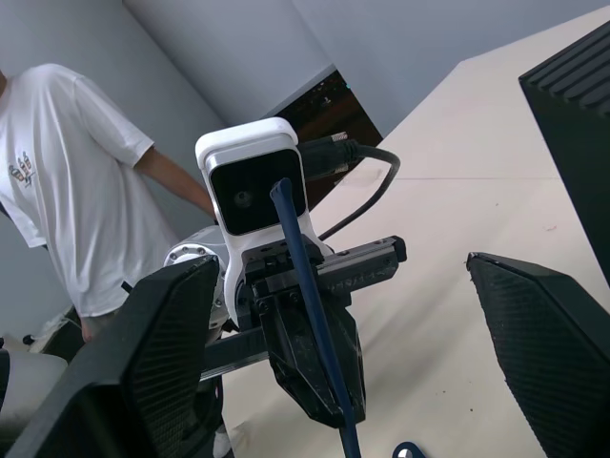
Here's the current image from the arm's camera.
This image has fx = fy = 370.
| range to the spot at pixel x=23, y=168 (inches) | 38 |
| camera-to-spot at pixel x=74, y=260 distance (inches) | 41 |
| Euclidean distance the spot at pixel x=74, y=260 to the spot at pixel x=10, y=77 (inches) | 20 |
